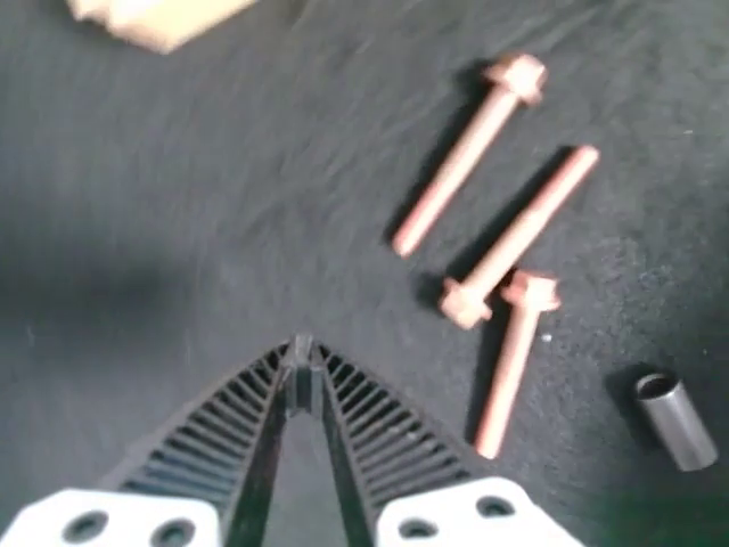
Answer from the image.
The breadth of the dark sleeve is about 1.8 cm.
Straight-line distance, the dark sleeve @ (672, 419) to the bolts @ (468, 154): 12.0 cm.
